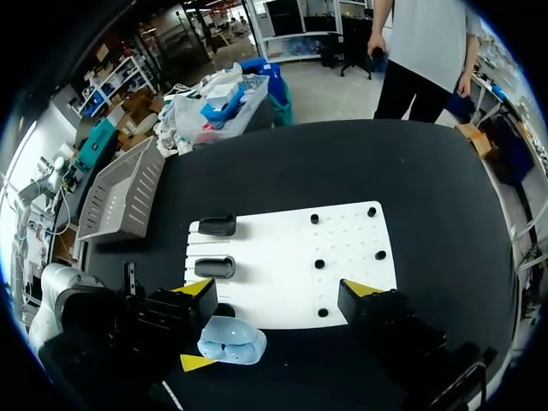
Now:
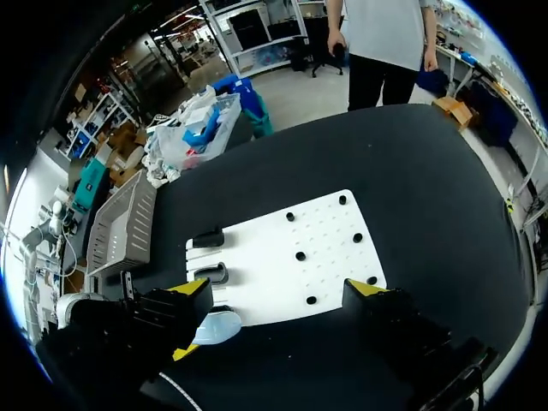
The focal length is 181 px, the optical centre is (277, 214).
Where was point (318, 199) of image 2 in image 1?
[346, 206]
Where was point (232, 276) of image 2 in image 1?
[239, 271]
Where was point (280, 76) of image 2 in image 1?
[308, 68]
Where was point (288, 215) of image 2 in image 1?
[313, 216]
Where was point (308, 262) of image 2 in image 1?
[326, 271]
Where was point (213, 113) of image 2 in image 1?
[238, 91]
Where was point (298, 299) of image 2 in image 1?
[309, 309]
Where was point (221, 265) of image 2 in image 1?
[229, 259]
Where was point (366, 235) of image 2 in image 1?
[389, 253]
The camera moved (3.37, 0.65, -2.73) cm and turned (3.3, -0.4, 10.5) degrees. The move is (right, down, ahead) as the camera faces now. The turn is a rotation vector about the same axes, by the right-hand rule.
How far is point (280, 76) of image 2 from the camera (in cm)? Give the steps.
Same point in image 1: (308, 68)
Lens distortion: too large to triangulate
Depth by eye ≈ 212.5 cm
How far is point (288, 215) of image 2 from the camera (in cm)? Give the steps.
Same point in image 1: (313, 216)
Lens distortion: small
Without the rotation = (313, 216) rotated by (-3.3, 0.4, -10.5) degrees = (315, 220)
Disparity in x = 315 - 288 = 27 px
Pixels from centre = 315 - 277 = 38 px
Depth = (focal length · move right - pixels from centre · move ahead) / disparity = (181 · 3.37 - 38 · (-2.73)) / 27 = (609.97 - (-103.74)) / 27 = 713.71 / 27 = 26.4 cm
